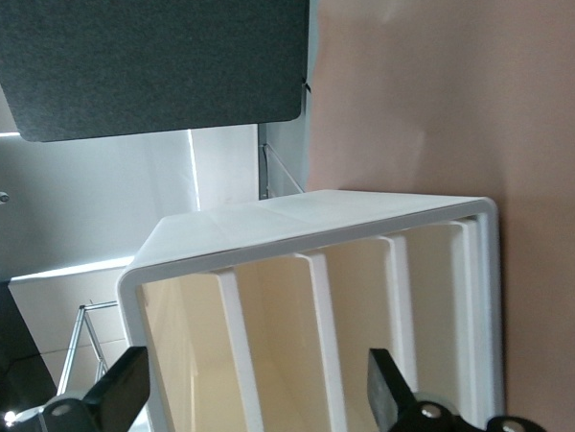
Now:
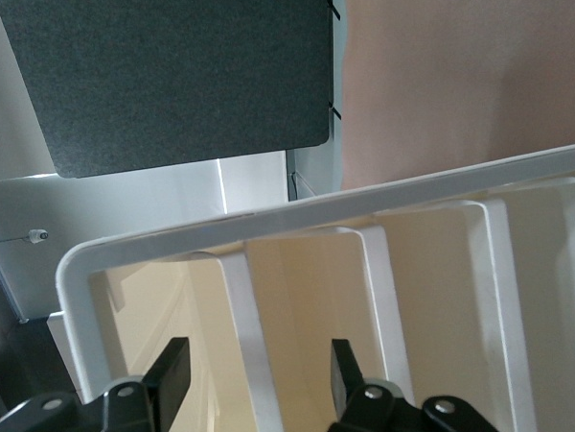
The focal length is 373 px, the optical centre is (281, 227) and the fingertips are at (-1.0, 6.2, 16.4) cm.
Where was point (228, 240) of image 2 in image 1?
[225, 265]
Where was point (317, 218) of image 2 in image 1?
[282, 250]
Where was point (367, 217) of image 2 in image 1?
[314, 249]
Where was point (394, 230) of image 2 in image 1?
[332, 254]
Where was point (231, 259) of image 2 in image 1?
[225, 275]
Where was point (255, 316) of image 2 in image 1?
[239, 311]
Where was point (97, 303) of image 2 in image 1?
[139, 303]
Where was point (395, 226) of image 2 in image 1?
[333, 251]
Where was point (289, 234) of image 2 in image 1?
[263, 259]
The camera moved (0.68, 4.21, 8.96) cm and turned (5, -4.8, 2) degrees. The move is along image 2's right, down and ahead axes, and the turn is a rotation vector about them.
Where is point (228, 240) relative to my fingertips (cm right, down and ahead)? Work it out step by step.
Match in image 1: (225, 265)
Lens distortion: small
With the camera's turn undone = (225, 265) rotated by (-5, 4.8, -2) degrees = (258, 299)
Disparity in y = 299 - 240 = 59 px
Pixels from centre = 299 - 227 = 72 px
Depth = (focal length · move down - pixels from centre · move ahead) / disparity = (373 · 4.21 - 72 · 8.96) / 59 = (1570.33 - 645.12) / 59 = 925.21 / 59 = 15.7 cm
Right of the camera = (x - centre x) · depth / focal length = (228 - 281) · 15.7 / 373 = -2.2 cm
Down from the camera = (y - centre y) · depth / focal length = (240 - 227) · 15.7 / 373 = 0.5 cm
Offset = (right, down, depth) - fingertips = (-2.2, 0.5, 15.7) - (-1.0, 6.2, 16.4) = (-1.2, -5.7, -0.7) cm
Between the fingers? no
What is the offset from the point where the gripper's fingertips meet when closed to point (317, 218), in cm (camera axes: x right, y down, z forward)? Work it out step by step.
Match in image 1: (282, 250)
Lens distortion: small
With the camera's turn undone = (282, 250) rotated by (-5, 4.8, -2) degrees = (315, 283)
Disparity in y = 283 - 218 = 65 px
Pixels from centre = 283 - 227 = 56 px
Depth = (focal length · move down - pixels from centre · move ahead) / disparity = (373 · 4.21 - 56 · 8.96) / 65 = (1570.33 - 501.76) / 65 = 1068.57 / 65 = 16.4 cm
Right of the camera = (x - centre x) · depth / focal length = (317 - 281) · 16.4 / 373 = 1.6 cm
Down from the camera = (y - centre y) · depth / focal length = (218 - 227) · 16.4 / 373 = -0.4 cm
Offset = (right, down, depth) - fingertips = (1.6, -0.4, 16.4) - (-1.0, 6.2, 16.4) = (2.6, -6.6, 0.0) cm
Between the fingers? no
